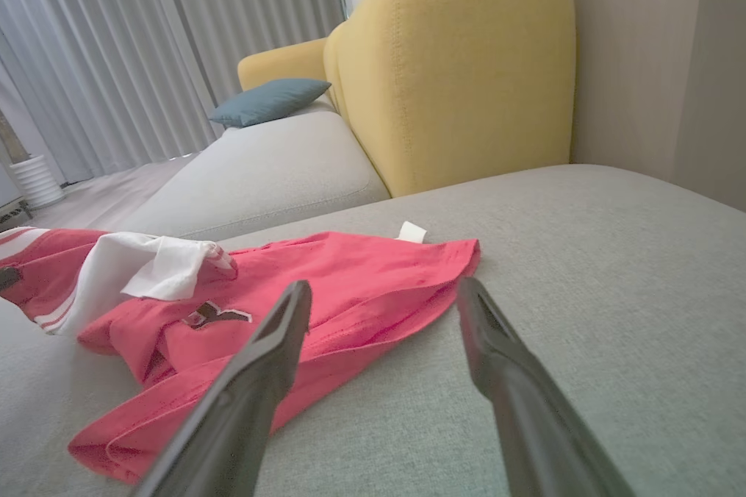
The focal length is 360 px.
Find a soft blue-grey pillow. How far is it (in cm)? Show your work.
Pixel: (275, 98)
Endpoints: (217, 122), (323, 80)
Apparent span = sqrt((323 - 217)**2 + (122 - 80)**2) = 114 px
Actual span ~ 55.2 cm
Depth = focal length * actual span / apparent span = 360 * 55.2 / 114 = 174.3 cm
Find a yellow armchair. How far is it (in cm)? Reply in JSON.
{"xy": [445, 62], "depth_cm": 52.0}
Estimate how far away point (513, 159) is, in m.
0.607
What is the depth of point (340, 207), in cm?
65.9
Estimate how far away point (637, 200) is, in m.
0.359
